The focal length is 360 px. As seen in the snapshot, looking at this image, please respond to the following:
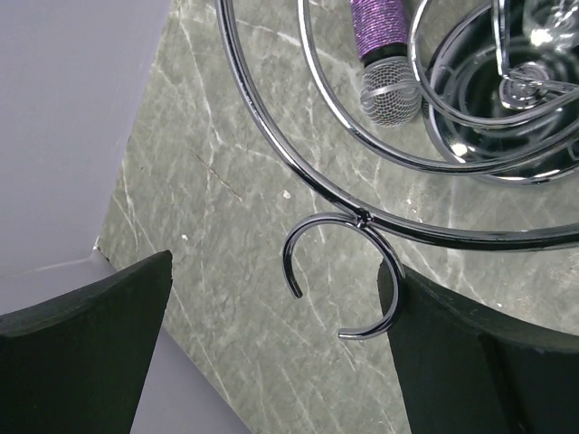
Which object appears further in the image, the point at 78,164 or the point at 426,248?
the point at 78,164

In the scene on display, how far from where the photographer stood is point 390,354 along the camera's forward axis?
0.372 metres

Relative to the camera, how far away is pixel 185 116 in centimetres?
46.3

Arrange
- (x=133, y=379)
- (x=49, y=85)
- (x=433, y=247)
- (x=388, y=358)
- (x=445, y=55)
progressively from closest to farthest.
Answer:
(x=133, y=379) → (x=445, y=55) → (x=433, y=247) → (x=388, y=358) → (x=49, y=85)

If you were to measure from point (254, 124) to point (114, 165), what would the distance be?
280 mm

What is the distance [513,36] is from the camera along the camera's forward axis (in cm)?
25.3

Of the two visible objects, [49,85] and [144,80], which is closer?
[49,85]

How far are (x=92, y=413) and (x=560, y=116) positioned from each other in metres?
0.313

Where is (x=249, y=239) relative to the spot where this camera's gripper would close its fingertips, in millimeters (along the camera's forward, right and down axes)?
(296, -43, 7)

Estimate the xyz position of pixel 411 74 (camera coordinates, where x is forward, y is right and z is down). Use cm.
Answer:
(27.8, 9.7, -11.4)

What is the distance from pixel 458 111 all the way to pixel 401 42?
72mm

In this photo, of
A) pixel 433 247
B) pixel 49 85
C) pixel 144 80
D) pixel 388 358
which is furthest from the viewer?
pixel 144 80

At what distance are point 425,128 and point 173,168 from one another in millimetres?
335

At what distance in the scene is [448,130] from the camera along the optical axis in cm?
28.9

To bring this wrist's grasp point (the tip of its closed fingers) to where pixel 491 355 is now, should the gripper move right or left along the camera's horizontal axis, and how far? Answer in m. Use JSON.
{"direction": "right", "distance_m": 0.044}

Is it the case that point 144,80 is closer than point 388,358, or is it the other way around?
point 388,358

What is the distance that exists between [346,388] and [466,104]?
325 mm

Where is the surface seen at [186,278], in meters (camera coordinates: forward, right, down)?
(0.521, -0.149, 0.087)

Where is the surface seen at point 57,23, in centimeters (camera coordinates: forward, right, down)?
(37.8, -24.9, -21.1)

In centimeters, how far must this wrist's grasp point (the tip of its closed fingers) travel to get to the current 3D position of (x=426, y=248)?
22.8

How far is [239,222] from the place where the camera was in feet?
1.471

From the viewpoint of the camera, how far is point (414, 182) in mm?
327

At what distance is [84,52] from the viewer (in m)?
0.417

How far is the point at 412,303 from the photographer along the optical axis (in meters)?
0.109

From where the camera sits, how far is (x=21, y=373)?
0.215 feet

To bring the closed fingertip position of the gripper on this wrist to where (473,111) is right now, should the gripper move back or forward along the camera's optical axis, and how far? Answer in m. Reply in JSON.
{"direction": "forward", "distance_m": 0.126}

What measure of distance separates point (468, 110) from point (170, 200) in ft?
1.287
